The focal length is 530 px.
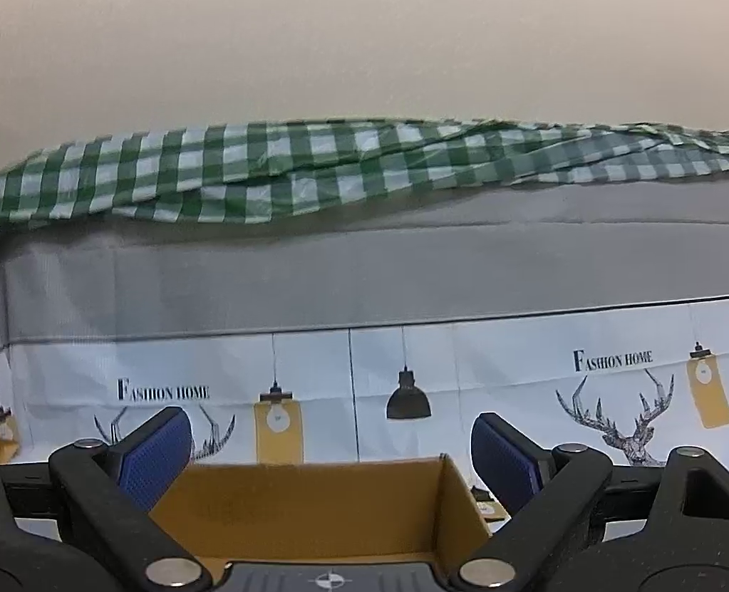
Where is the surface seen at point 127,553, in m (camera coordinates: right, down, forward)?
(-0.030, 0.034, 0.059)

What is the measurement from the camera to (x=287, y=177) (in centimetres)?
68.8

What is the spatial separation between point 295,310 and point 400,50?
47.4 cm

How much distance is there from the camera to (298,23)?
2.632ft

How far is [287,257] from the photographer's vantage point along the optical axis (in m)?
0.685

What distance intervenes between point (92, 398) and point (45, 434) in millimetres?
99

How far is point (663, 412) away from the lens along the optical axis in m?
0.647

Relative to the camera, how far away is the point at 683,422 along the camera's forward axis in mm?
634

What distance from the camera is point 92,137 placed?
80.4 centimetres

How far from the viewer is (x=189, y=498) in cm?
42.2

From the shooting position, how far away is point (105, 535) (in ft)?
0.204

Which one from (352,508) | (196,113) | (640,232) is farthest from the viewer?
(196,113)

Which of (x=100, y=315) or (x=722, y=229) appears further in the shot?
(x=722, y=229)

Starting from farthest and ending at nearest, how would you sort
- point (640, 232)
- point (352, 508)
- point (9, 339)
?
point (640, 232) > point (9, 339) > point (352, 508)

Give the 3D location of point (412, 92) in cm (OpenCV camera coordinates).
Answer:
(8.2, -33.4, 82.9)

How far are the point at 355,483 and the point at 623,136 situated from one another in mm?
667

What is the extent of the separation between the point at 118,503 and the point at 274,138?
69.3cm

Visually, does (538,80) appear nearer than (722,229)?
No

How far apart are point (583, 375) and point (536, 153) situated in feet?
1.038

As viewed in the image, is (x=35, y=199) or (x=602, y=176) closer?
(x=35, y=199)

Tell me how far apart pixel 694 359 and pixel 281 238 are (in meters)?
0.622

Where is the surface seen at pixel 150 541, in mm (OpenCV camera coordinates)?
(-28, 33, 62)

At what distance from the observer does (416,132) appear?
28.68 inches
